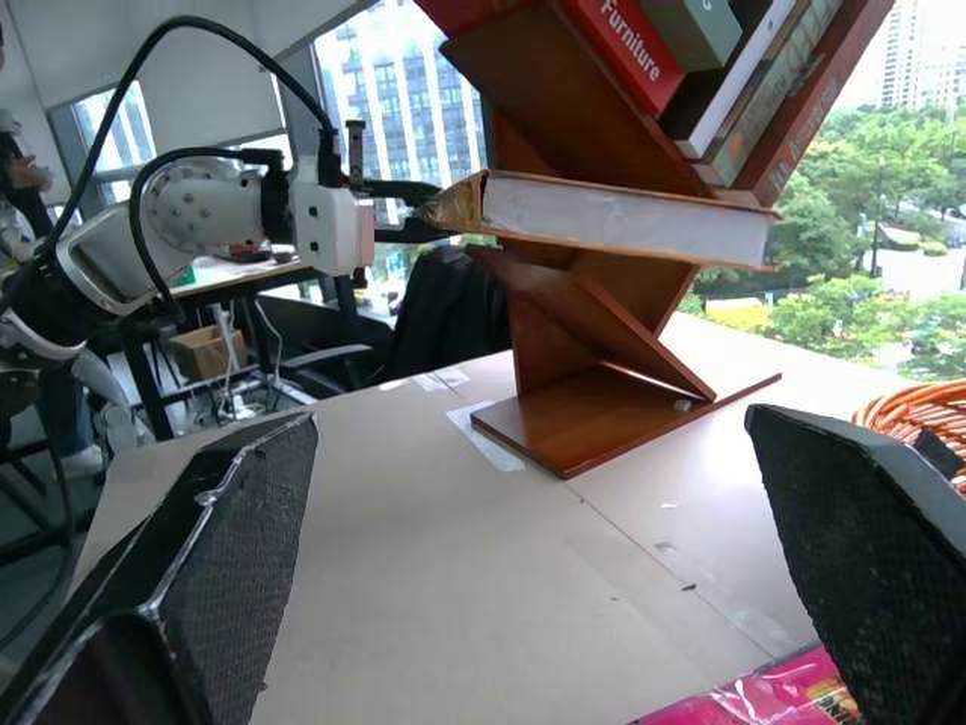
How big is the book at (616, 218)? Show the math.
True span ≈ 21.0 cm
Endpoints: (437, 195), (766, 238)
Apparent span = √((766 - 437)² + (238 - 195)²) = 332 px
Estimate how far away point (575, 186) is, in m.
0.345
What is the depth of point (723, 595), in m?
0.345
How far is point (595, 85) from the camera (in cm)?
39.5
